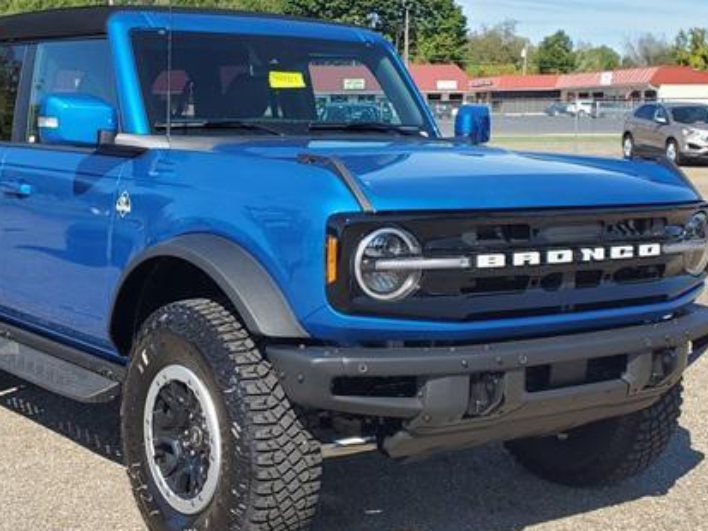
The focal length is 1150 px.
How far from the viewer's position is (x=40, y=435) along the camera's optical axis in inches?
218

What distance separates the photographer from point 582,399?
3834 millimetres

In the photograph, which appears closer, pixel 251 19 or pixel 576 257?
pixel 576 257

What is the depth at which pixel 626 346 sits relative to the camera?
391 centimetres

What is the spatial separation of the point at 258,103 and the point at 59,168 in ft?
2.91

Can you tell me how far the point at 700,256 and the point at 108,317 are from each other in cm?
225

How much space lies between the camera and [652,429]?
15.5 ft

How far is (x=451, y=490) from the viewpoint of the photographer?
4939 millimetres

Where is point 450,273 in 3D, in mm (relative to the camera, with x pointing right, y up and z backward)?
(295, -24, -3573)

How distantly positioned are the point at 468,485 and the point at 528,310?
4.78 feet

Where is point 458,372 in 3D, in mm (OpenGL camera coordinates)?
(315, -323, -3507)

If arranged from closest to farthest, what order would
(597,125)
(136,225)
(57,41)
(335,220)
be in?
(335,220) < (136,225) < (57,41) < (597,125)

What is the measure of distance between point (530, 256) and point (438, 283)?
1.13ft

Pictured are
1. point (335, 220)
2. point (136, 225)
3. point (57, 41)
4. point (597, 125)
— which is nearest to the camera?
point (335, 220)

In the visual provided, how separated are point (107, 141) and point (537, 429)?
1.96m

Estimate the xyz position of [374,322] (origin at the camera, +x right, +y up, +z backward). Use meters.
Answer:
(0.06, -0.18, -3.53)

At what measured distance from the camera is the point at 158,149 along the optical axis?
14.0 ft

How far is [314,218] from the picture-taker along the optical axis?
11.5 ft

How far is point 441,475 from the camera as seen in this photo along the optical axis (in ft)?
16.9

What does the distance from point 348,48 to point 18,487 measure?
8.25 ft

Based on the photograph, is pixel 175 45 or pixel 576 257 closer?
pixel 576 257

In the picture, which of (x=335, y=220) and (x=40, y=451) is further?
(x=40, y=451)

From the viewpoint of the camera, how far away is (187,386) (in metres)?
3.89
